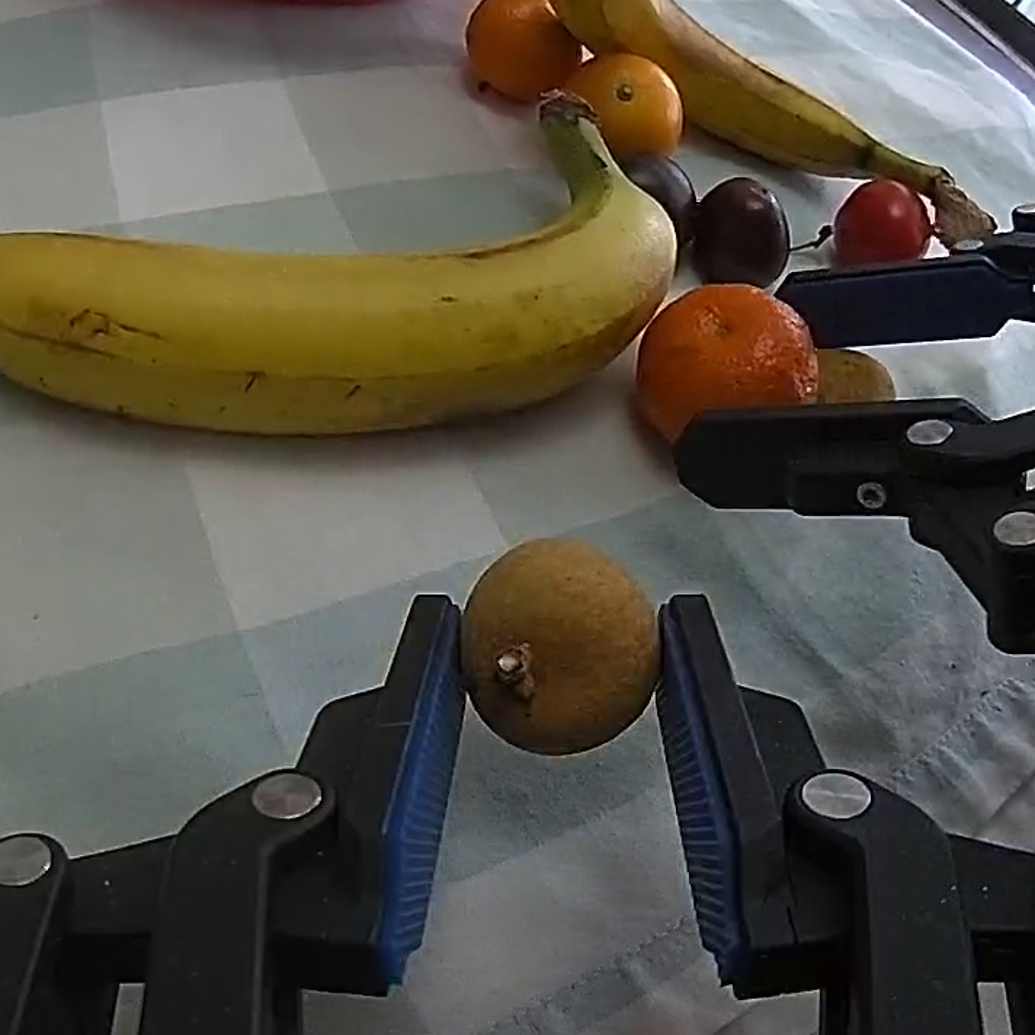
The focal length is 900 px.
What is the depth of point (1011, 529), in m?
0.10
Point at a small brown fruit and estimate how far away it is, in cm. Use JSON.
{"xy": [560, 666], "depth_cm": 11.3}
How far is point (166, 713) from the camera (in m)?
0.13
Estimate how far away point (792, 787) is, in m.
0.08
